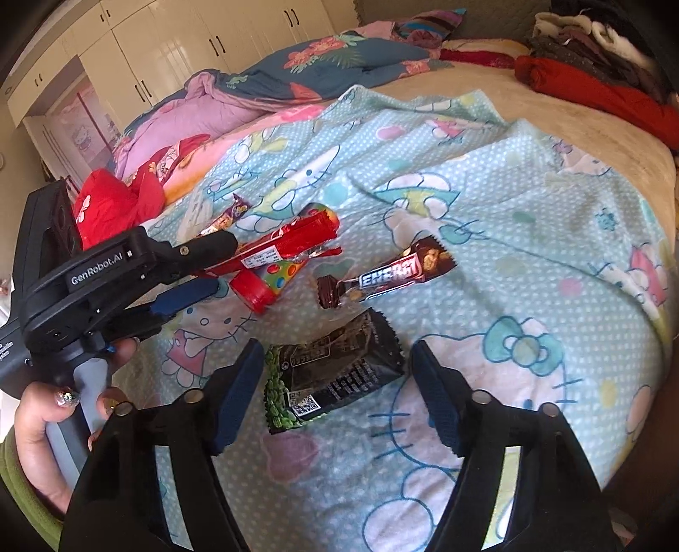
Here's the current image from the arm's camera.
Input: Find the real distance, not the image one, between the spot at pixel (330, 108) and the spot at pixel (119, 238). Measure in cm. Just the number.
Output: 43
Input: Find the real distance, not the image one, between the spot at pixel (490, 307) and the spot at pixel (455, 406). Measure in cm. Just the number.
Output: 7
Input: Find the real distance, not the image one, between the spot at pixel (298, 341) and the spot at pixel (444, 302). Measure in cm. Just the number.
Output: 9
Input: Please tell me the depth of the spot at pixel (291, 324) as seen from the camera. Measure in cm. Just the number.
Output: 16
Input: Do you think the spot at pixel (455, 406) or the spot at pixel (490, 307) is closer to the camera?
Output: spot at pixel (455, 406)
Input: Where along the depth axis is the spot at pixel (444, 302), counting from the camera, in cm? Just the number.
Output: 14
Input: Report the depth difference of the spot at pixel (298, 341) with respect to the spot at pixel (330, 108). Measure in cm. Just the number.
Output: -24
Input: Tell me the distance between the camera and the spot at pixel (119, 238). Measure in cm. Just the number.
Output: 8
